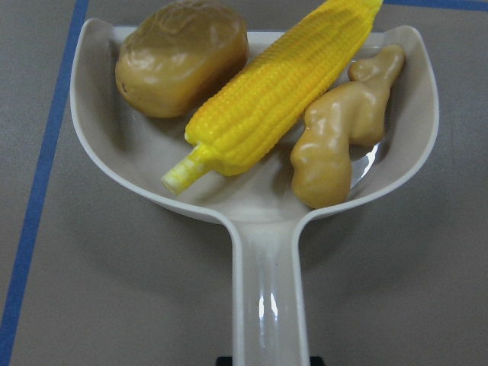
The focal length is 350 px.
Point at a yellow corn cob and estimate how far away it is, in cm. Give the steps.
Pixel: (242, 121)
Edges: (246, 66), (298, 118)
Apparent size = √((298 - 246)² + (118 - 66)²) = 74 px
Actual size ≈ 4.5 cm
Depth = focal length · actual size / apparent size = 350 · 4.5 / 74 = 21.3 cm
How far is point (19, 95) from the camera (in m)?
0.252
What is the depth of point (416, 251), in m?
0.228
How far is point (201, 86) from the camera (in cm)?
21.6
